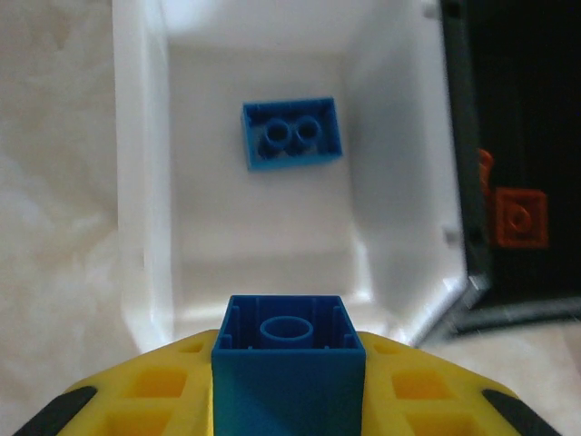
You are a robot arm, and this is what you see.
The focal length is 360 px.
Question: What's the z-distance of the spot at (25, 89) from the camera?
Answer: approximately 18 cm

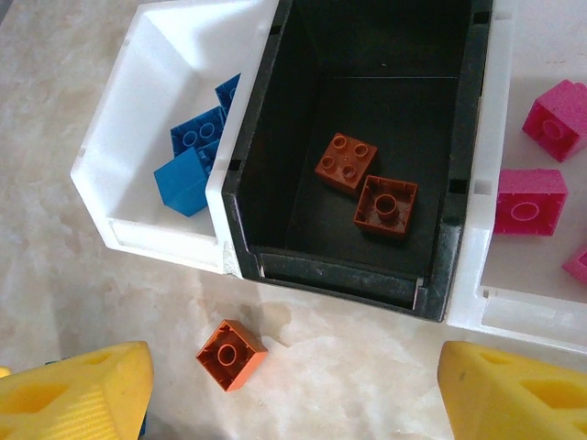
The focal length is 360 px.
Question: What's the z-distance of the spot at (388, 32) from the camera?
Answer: approximately 23 cm

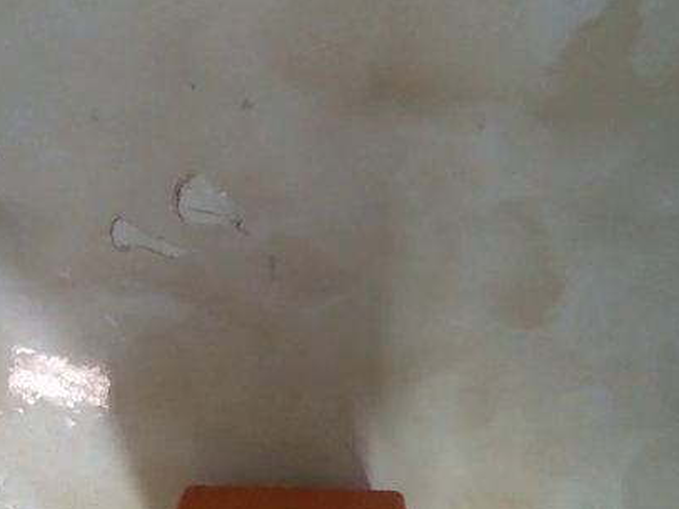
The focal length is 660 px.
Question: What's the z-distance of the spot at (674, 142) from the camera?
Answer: approximately 9 cm

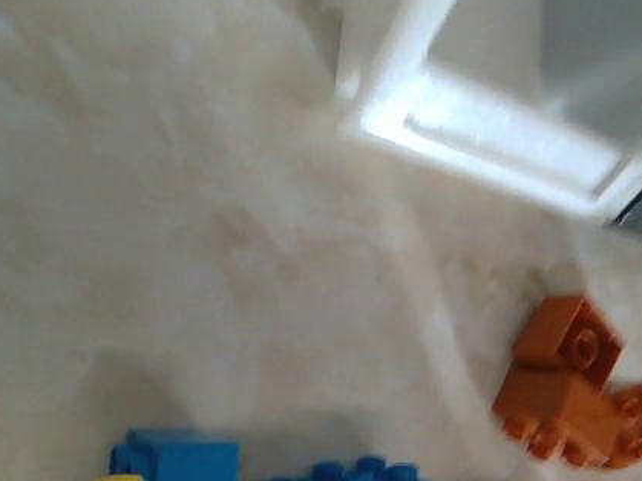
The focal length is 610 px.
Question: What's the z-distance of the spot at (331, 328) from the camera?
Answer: approximately 19 cm

